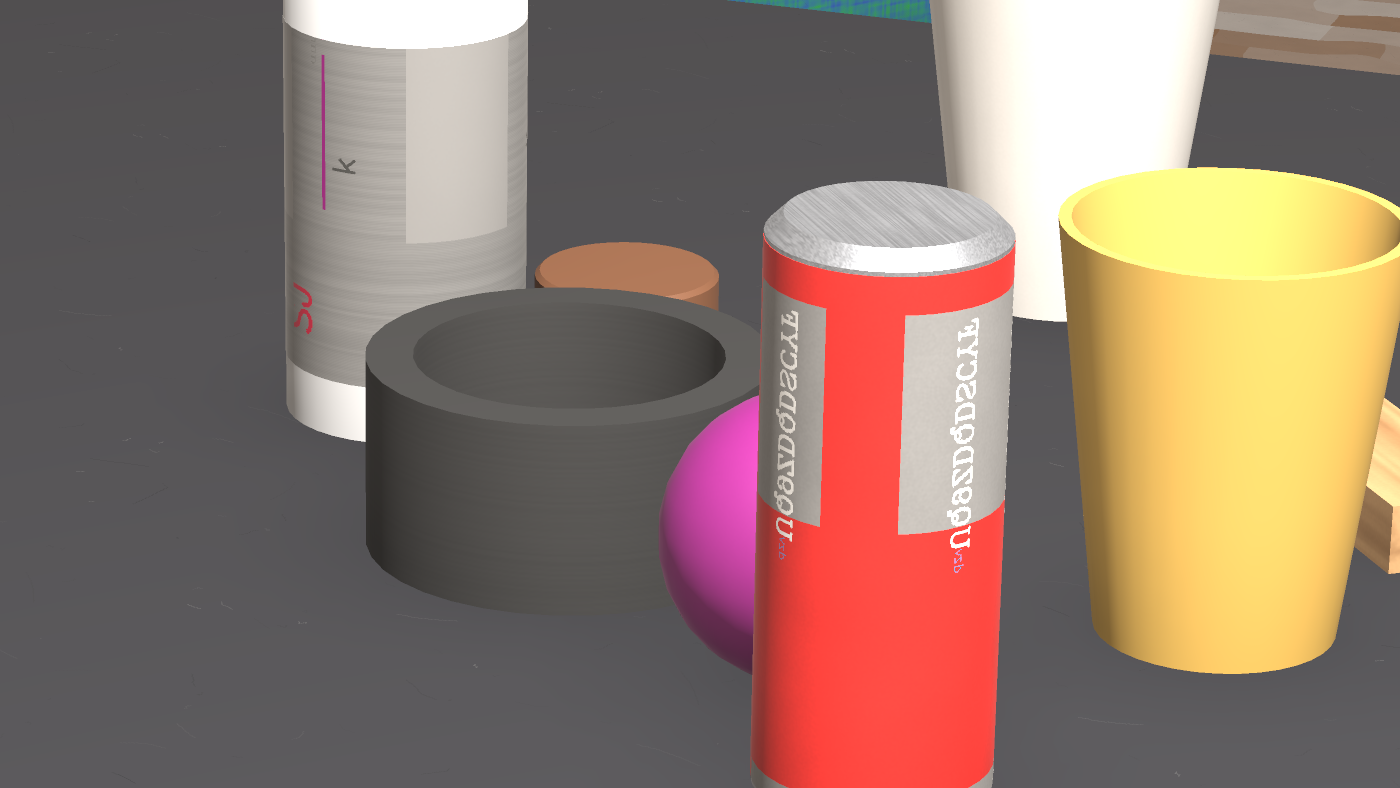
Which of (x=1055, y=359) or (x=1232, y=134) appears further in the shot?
(x=1232, y=134)

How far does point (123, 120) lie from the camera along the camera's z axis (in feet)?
5.210

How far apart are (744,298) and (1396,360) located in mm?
181

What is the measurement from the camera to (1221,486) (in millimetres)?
1179

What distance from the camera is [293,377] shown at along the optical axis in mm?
1344

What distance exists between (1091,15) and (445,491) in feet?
0.863

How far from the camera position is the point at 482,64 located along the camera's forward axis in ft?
4.277

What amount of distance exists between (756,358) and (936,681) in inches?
6.89

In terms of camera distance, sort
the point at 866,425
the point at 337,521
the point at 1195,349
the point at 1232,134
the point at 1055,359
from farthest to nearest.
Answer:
the point at 1232,134, the point at 1055,359, the point at 337,521, the point at 1195,349, the point at 866,425

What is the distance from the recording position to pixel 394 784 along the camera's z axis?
3.723 ft

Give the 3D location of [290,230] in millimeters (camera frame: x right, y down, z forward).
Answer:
(-105, -42, 1332)

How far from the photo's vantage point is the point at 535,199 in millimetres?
1523

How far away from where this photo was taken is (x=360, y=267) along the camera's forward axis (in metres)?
1.316

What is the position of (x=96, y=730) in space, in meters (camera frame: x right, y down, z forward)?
(-0.135, 0.075, 1.159)

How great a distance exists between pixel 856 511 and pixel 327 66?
0.900 feet

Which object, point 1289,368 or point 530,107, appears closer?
point 1289,368

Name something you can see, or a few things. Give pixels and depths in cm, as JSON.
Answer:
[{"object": "cup", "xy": [1226, 405], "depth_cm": 116.9}]

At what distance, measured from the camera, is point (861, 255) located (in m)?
1.067
